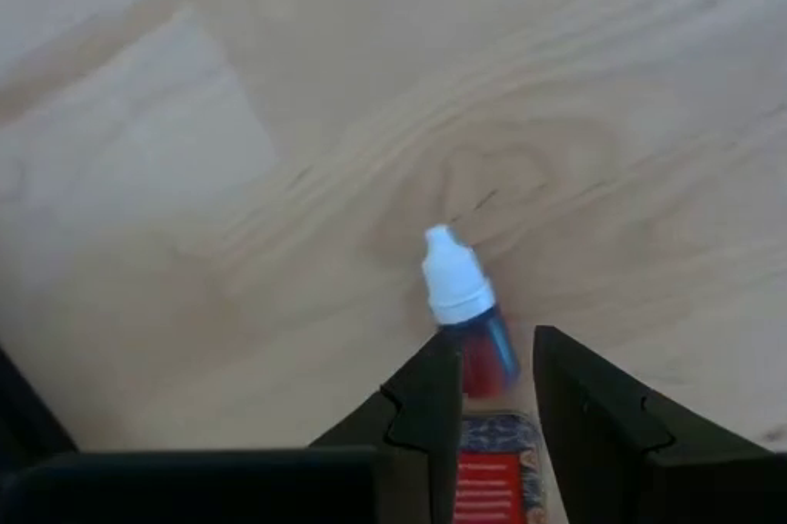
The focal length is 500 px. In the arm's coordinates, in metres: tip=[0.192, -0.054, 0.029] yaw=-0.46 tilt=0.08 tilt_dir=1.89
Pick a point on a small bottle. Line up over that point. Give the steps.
Small bottle: pixel (462, 295)
Where the gripper would land: (489, 286)
Error right in the picture ≈ -0.008 m
Error up in the picture ≈ -0.002 m
Picture right, in the arm's axes = (cos(yaw), sin(yaw)) = (cos(-0.46), sin(-0.46)) = (0.896, -0.444)
Picture up, in the arm's axes = (-sin(yaw), cos(yaw)) = (0.444, 0.896)
Move = error right · picture right + error up · picture up = -0.008 · (0.896, -0.444) + (-0.002) · (0.444, 0.896) = (-0.008, 0.002) m
New position = tip + move = (0.192, -0.054) + (-0.008, 0.002) = (0.184, -0.052) m
Length of the move = √((-0.008)² + 0.002²) = 0.008 m
Lined up already (within 0.02 m)? 0.008 < 0.02, so yes
